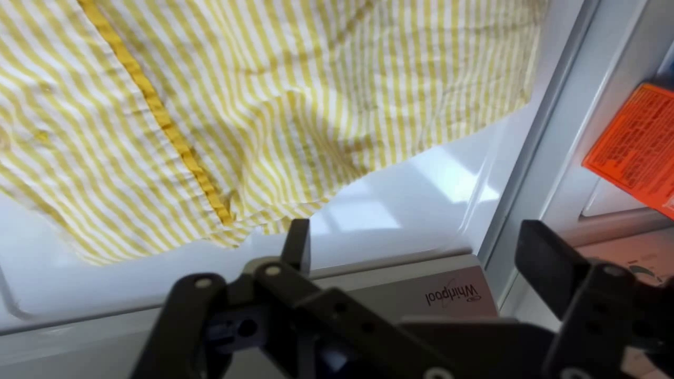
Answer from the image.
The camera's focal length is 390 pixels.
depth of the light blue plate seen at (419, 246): Can't see any light blue plate.
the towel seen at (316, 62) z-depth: 21.1 cm.
